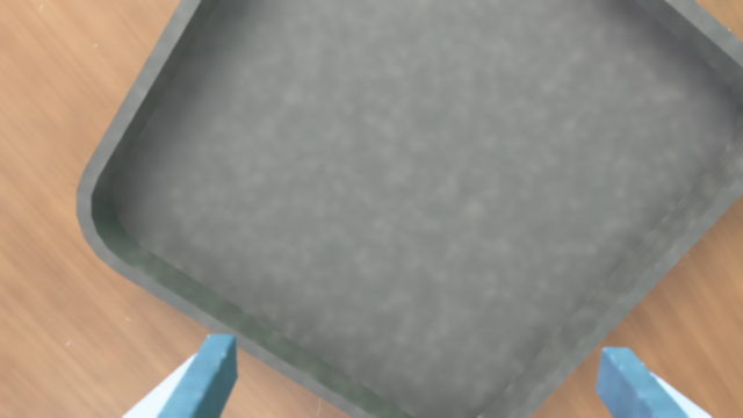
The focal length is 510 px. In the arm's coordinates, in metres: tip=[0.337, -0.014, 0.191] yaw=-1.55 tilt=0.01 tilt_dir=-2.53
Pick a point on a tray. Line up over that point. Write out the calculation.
Tray: at (418, 185)
Going straight down, the gripper lands at: (396, 205)
Gap right in the picture ≈ 0.010 m
Gap up in the picture ≈ 0.010 m
Picture right, in the arm's axes = (cos(yaw), sin(yaw)) = (cos(-1.55), sin(-1.55)) = (0.021, -1.000)
Picture up, in the arm's axes = (-sin(yaw), cos(yaw)) = (1.000, 0.021)
Move = gap right × picture right + gap up × picture up = 0.010 × (0.021, -1.000) + 0.010 × (1.000, 0.021) = (0.010, -0.010) m
Target = tip + move = (0.337, -0.014) + (0.010, -0.010) = (0.347, -0.024) m
Distance to move = √(0.010² + (-0.010)²) = 0.014 m
Lined up already (within 0.02 m)? 0.014 < 0.02, so yes
